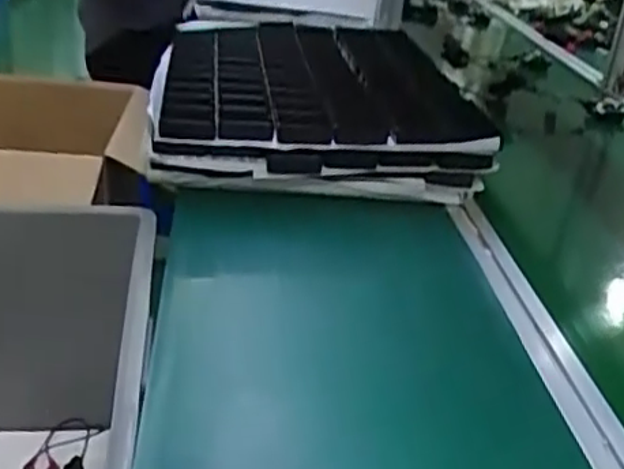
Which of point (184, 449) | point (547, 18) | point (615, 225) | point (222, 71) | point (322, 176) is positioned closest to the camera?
point (184, 449)

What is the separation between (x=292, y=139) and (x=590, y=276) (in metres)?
0.964

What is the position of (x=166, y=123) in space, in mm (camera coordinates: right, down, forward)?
(-159, -121, 856)

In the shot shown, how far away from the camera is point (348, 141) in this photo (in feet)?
2.673

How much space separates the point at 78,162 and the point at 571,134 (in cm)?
82.0

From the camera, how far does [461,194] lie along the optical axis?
87.3 cm

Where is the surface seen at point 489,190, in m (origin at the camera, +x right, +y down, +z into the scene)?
(0.336, -0.084, 1.464)

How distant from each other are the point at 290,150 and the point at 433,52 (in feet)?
4.392

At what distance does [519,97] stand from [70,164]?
0.745m

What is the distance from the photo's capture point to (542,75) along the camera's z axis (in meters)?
1.523

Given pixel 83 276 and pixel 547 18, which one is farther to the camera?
pixel 547 18

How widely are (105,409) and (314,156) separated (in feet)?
1.217

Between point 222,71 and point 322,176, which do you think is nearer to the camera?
point 322,176

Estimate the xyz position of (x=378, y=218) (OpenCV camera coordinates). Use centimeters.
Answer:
(7.5, -1.8, 88.7)

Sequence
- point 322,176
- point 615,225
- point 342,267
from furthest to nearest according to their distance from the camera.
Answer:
point 615,225 → point 322,176 → point 342,267

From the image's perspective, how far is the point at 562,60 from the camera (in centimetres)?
149.7

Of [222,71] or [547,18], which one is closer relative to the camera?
[222,71]

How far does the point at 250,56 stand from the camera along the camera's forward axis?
3.240 feet

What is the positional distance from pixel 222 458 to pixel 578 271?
4.047 feet

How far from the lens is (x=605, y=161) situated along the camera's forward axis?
136.7 cm

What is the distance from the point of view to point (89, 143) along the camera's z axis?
1.282m

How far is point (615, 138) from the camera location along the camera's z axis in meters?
1.278

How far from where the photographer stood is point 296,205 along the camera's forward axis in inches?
35.33
